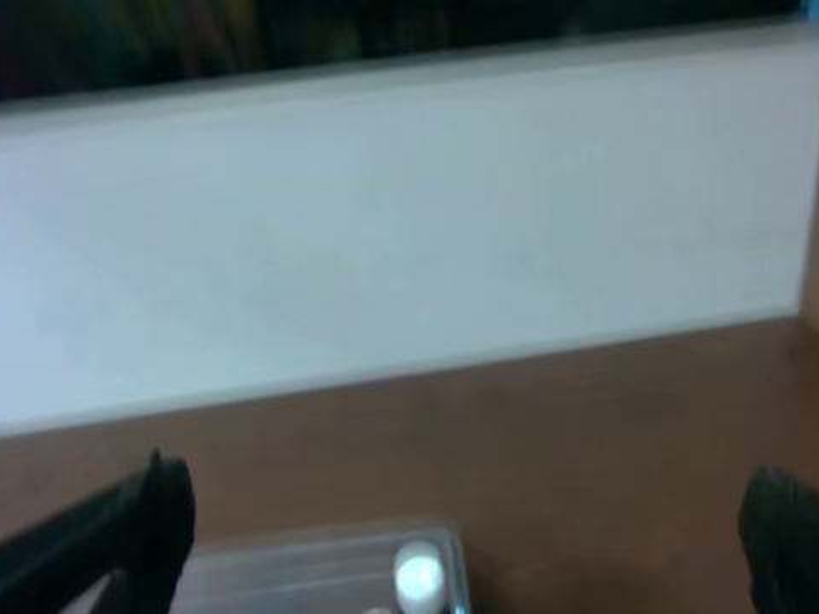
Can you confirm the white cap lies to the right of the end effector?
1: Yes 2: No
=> 2
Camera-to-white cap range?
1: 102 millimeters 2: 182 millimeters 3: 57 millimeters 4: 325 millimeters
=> 4
